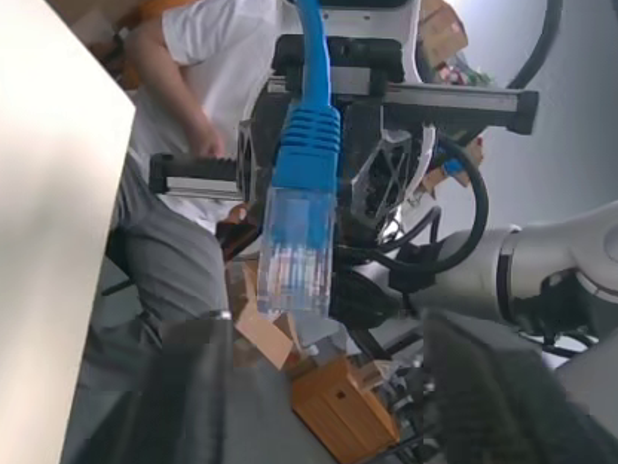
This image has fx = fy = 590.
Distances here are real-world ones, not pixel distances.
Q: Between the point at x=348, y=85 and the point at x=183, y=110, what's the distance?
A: 1069mm.
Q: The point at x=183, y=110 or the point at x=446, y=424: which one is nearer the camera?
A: The point at x=446, y=424.
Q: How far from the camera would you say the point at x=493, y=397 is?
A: 74mm.
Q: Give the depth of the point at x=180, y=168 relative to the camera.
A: 213mm.
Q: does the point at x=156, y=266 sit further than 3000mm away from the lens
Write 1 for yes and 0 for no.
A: 0
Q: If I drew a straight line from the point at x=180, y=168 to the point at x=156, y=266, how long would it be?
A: 995mm.
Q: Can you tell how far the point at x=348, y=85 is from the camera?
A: 183mm.
